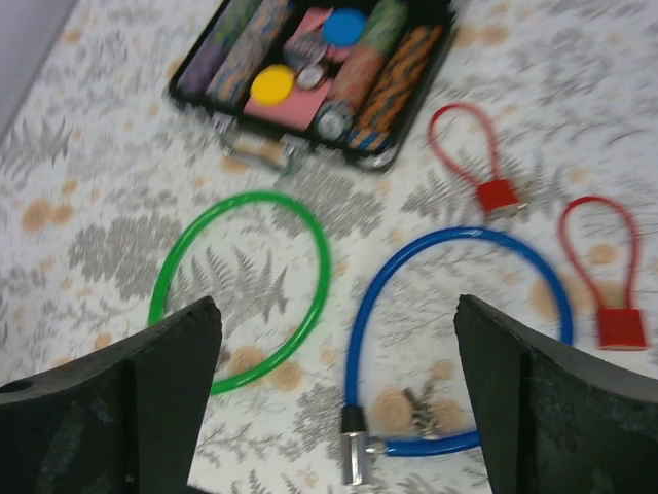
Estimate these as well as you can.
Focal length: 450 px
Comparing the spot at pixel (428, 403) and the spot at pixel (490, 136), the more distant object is the spot at pixel (490, 136).
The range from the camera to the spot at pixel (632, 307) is 36 centimetres.
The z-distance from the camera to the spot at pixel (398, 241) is 44 centimetres.
